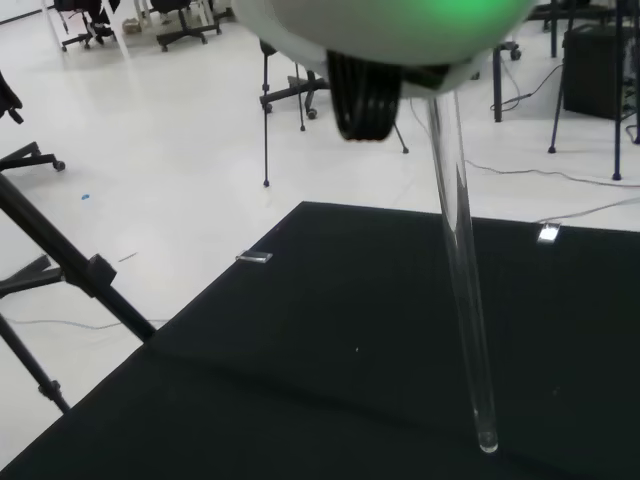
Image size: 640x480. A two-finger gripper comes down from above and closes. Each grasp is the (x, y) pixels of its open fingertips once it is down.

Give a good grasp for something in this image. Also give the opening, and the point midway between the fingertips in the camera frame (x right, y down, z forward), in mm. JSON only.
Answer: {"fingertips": [[449, 289], [470, 202]], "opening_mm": 80, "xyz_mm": [67, 0, 295]}

